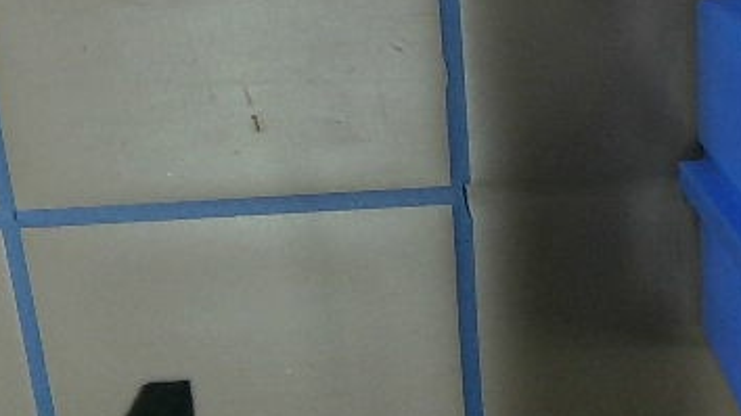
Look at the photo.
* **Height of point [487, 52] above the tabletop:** 0.0 cm
